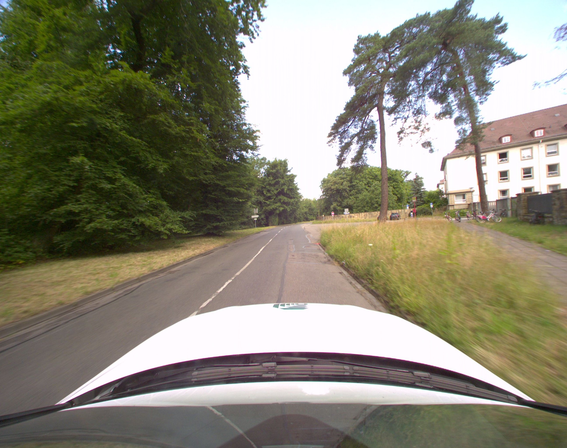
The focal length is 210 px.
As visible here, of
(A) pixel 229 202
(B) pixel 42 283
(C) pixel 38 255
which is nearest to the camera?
(B) pixel 42 283

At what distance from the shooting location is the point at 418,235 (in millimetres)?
6402

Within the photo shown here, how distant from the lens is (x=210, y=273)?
6685 mm

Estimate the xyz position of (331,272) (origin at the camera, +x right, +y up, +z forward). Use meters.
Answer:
(1.31, -1.45, 6.22)

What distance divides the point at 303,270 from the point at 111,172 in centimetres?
1024

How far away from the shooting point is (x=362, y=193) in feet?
221

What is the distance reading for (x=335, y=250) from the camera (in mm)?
8367

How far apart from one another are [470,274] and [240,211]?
18.8 meters

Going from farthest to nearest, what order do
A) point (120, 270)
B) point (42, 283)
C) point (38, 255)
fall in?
1. point (38, 255)
2. point (120, 270)
3. point (42, 283)

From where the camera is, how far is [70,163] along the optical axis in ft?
33.3

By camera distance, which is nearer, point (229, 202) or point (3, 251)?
point (3, 251)

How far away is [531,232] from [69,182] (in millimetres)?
19661

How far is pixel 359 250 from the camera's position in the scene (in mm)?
6332

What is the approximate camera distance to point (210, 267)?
7.59m

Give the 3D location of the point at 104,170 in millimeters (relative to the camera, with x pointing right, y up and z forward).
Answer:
(-8584, 2429, 9952)

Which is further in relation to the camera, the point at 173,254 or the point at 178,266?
the point at 173,254

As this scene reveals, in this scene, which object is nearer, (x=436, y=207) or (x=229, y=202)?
(x=229, y=202)

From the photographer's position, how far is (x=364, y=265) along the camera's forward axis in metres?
5.09

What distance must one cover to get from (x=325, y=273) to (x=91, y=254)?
1317 centimetres

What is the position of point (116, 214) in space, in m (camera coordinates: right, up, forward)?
(-8.72, 0.42, 10.83)

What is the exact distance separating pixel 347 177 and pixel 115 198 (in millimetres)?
71653

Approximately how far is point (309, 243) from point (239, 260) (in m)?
5.81

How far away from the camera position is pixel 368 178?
248ft
